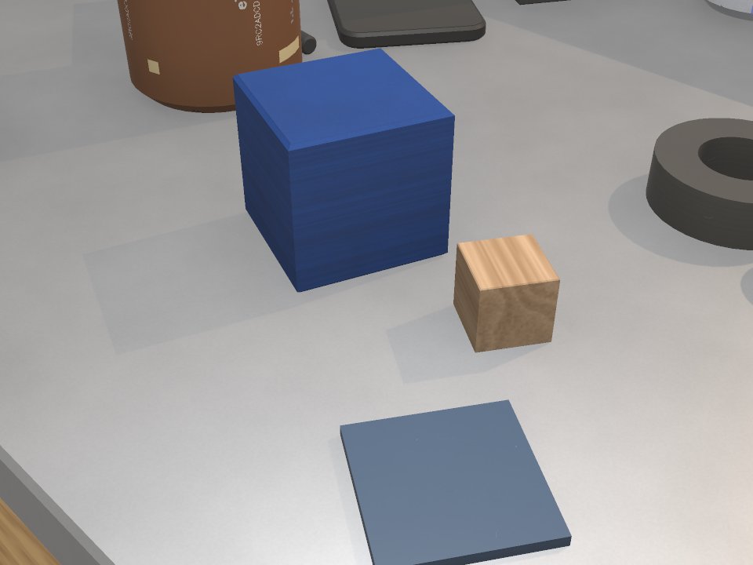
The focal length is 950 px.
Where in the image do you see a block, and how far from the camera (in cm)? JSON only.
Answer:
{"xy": [344, 165], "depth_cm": 29.2}

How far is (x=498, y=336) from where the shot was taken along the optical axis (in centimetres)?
28.8

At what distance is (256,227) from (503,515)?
0.153 metres

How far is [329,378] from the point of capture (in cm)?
28.2

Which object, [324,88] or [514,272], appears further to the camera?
[324,88]

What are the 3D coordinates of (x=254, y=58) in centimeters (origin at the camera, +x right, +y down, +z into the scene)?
(-5.2, -9.5, 40.3)

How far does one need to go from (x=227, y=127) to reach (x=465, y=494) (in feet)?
0.727

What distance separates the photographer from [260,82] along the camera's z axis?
31.5cm

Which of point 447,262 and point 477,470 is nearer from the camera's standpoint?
point 477,470

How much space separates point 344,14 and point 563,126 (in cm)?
14.3

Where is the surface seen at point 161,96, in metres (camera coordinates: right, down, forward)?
(-0.093, -0.080, 0.412)

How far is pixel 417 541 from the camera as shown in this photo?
0.230 metres

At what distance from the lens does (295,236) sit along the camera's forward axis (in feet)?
0.983

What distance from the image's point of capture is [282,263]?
321 mm

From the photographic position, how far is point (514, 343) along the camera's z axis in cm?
29.1

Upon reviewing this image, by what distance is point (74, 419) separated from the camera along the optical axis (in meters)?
0.268

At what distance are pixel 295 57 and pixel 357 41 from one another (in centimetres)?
5.5

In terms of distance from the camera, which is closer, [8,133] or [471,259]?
[471,259]
